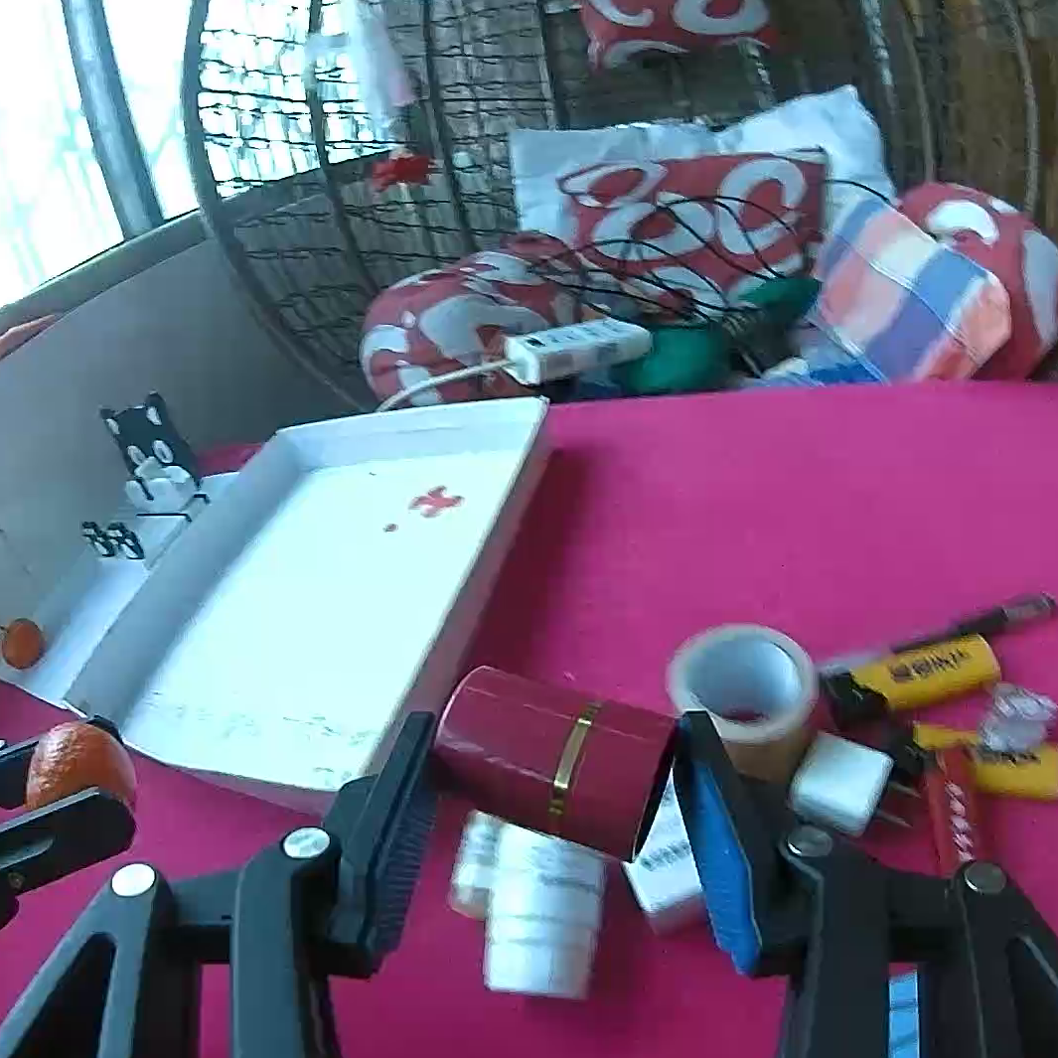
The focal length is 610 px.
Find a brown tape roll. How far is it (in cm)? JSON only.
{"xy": [746, 689], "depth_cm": 21.2}
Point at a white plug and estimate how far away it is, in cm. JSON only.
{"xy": [840, 784], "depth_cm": 18.1}
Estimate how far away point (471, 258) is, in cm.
67.0
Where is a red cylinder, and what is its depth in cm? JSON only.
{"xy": [553, 761], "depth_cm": 10.0}
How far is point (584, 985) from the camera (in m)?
0.161
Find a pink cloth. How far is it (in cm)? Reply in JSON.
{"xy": [962, 511], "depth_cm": 29.0}
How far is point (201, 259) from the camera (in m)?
0.644
